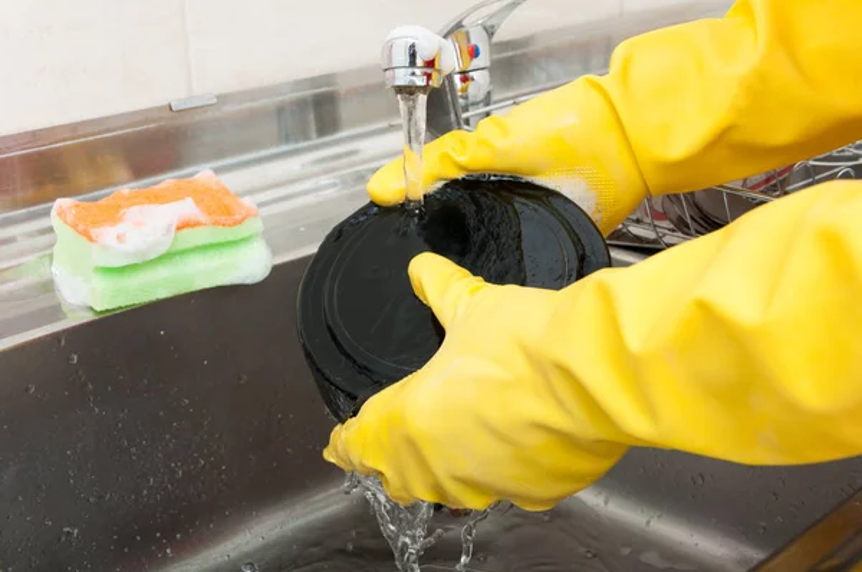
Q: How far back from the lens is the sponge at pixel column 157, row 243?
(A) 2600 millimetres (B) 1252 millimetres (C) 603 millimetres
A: C
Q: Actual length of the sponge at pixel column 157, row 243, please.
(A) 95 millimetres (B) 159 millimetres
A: A
